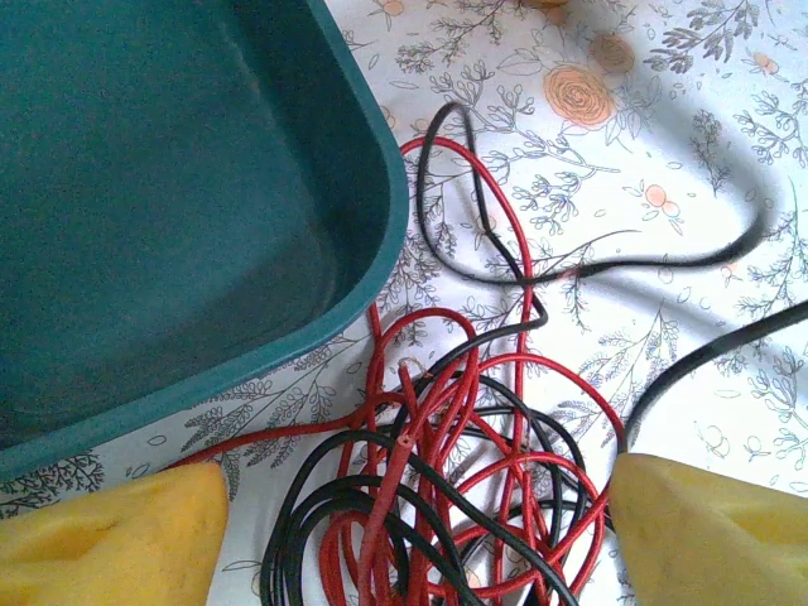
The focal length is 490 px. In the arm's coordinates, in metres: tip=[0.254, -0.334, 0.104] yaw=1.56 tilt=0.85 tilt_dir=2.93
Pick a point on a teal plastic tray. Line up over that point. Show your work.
Teal plastic tray: pixel (203, 183)
Spot straight below the gripper: (384, 487)
Error right in the image ≈ -0.066 m
Error up in the image ≈ 0.111 m
Image right, in the arm's axes = (cos(yaw), sin(yaw)) = (cos(1.56), sin(1.56)) = (0.011, 1.000)
Image up, in the arm's axes = (-sin(yaw), cos(yaw)) = (-1.000, 0.011)
Move = error right × image right + error up × image up = -0.066 × (0.011, 1.000) + 0.111 × (-1.000, 0.011) = (-0.112, -0.065) m
Target = tip + move = (0.254, -0.334) + (-0.112, -0.065) = (0.142, -0.399) m
Distance to move = √((-0.112)² + (-0.065)²) = 0.129 m
Lined up already (within 0.02 m)? 0.129 ≥ 0.02, so no
